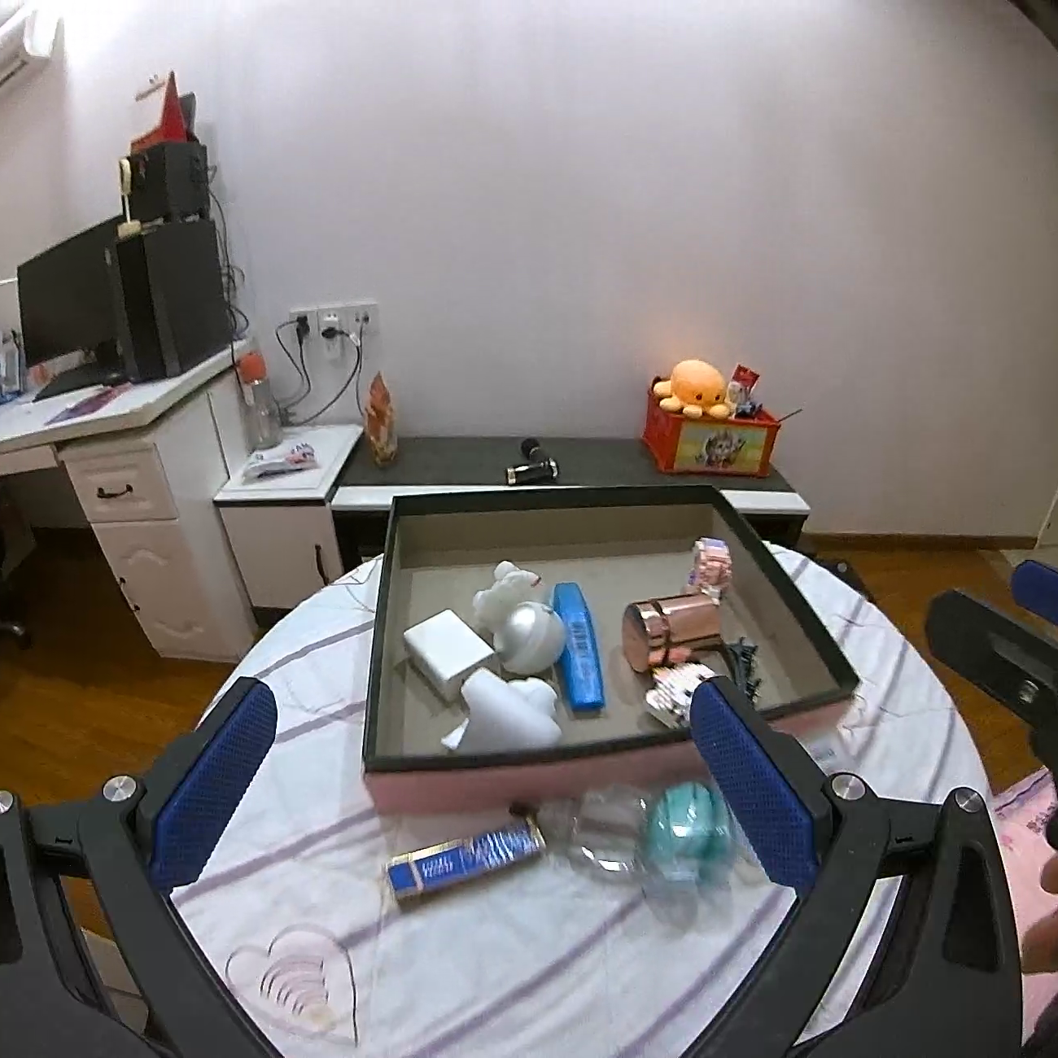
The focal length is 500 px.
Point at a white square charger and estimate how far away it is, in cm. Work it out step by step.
Position in the image: (447, 652)
Edge pixels: (421, 672), (466, 625)
Span in pixels = sqrt((466 - 421)**2 + (672 - 625)**2) = 65 px
True span ~ 4.2 cm
Depth = focal length * true span / span in pixels = 500 * 4.2 / 65 = 32.3 cm
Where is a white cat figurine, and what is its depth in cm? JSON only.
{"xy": [508, 591], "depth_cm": 31.4}
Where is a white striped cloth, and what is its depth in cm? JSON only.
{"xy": [491, 961], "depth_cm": 16.8}
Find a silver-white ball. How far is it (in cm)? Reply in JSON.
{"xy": [532, 637], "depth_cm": 29.2}
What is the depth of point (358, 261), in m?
1.125
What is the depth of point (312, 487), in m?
1.097
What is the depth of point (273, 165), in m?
0.958
